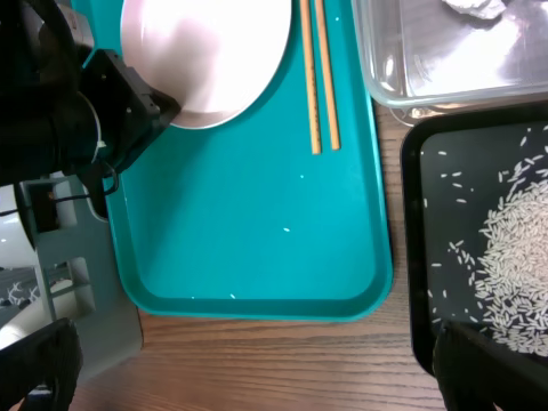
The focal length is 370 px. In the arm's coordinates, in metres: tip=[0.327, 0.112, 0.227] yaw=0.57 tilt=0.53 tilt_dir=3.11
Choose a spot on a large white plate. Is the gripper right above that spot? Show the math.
Large white plate: at (204, 46)
Where the gripper would land: (378, 213)
Offset right in the picture ~ -0.168 m
Offset up in the picture ~ 0.147 m
Picture right, in the arm's axes = (cos(yaw), sin(yaw)) = (cos(0.57), sin(0.57)) = (0.842, 0.540)
Picture up, in the arm's axes = (-sin(yaw), cos(yaw)) = (-0.540, 0.842)
Move = offset right * picture right + offset up * picture up = -0.168 * (0.842, 0.540) + 0.147 * (-0.540, 0.842) = (-0.221, 0.033) m
Goal = tip + move = (0.327, 0.112) + (-0.221, 0.033) = (0.106, 0.145) m
Distance to move = sqrt((-0.221)**2 + 0.033**2) = 0.223 m
Lined up (within 0.02 m)? 0.223 >= 0.02, so no
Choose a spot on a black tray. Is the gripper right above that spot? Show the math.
Black tray: at (478, 136)
Where the gripper would land: (378, 213)
Offset right in the picture ~ 0.065 m
Offset up in the picture ~ 0.058 m
Picture right, in the arm's axes = (cos(yaw), sin(yaw)) = (cos(0.57), sin(0.57)) = (0.842, 0.540)
Picture up, in the arm's axes = (-sin(yaw), cos(yaw)) = (-0.540, 0.842)
Move = offset right * picture right + offset up * picture up = 0.065 * (0.842, 0.540) + 0.058 * (-0.540, 0.842) = (0.023, 0.084) m
Goal = tip + move = (0.327, 0.112) + (0.023, 0.084) = (0.350, 0.196) m
Distance to move = sqrt(0.023**2 + 0.084**2) = 0.087 m
Lined up (within 0.02 m)? 0.087 >= 0.02, so no
